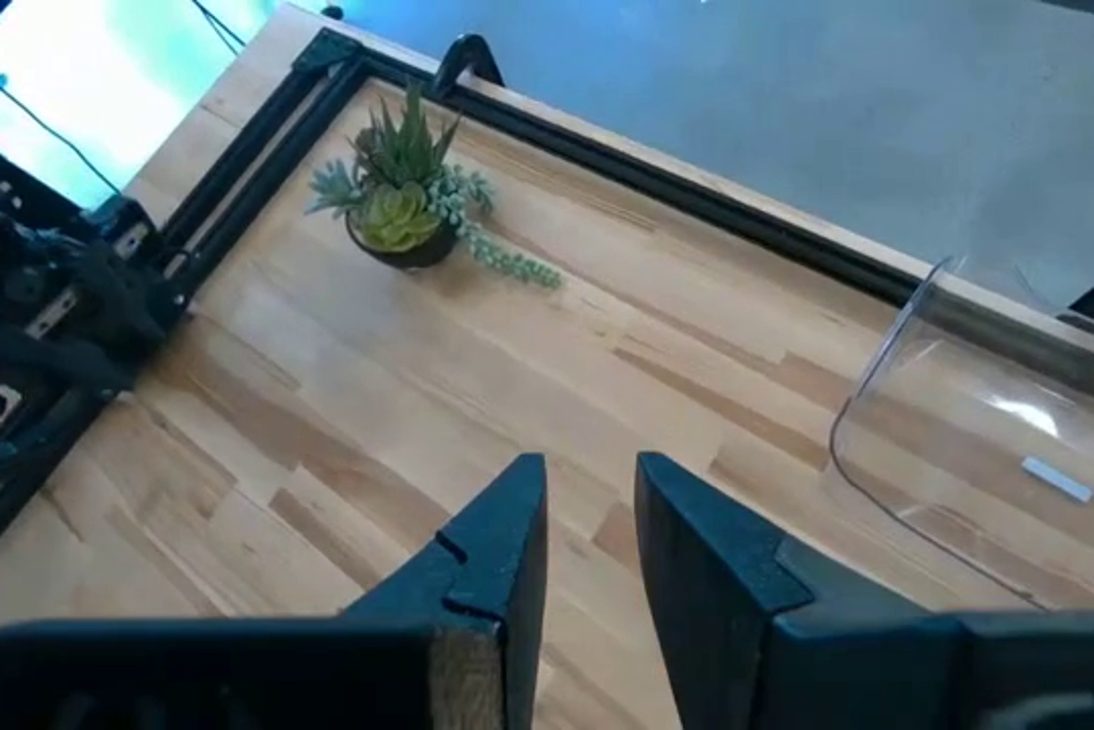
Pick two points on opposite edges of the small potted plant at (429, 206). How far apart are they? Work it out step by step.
Actual size ≈ 17.5 cm
Edge pixels: (351, 140), (510, 275)
Apparent size = √((510 - 351)² + (275 - 140)²) = 209 px
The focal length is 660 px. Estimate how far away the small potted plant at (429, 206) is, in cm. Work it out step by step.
Distance = focal length × actual size / apparent size = 660 × 17.5 / 209 = 55.3 cm
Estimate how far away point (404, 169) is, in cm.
54.2
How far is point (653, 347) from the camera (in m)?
0.533
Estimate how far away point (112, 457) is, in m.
0.625
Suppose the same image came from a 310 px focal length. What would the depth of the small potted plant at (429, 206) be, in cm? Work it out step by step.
Distance = focal length × actual size / apparent size = 310 × 17.5 / 209 = 26.0 cm
